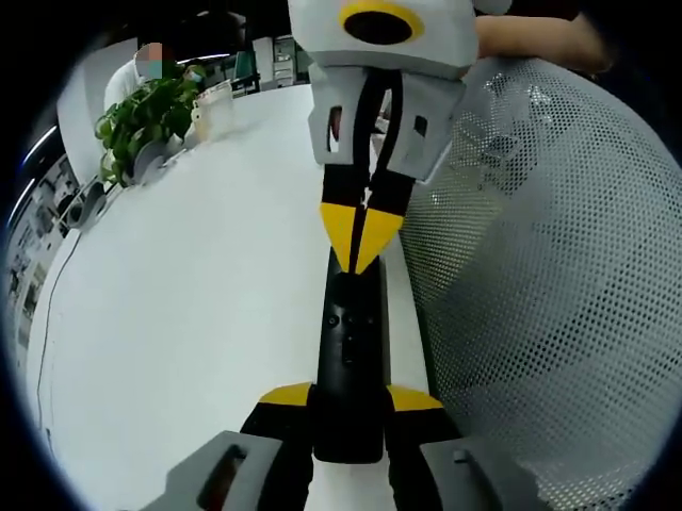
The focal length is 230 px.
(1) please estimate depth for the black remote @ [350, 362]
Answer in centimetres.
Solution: 11.8 cm
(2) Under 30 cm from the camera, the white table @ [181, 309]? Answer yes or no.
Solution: Yes
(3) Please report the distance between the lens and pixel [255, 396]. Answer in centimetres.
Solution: 11.8 cm
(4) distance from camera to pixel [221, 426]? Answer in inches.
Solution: 4.1 in
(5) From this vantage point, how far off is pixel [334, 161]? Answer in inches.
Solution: 4.3 in
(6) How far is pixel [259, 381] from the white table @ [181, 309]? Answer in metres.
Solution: 0.099 m
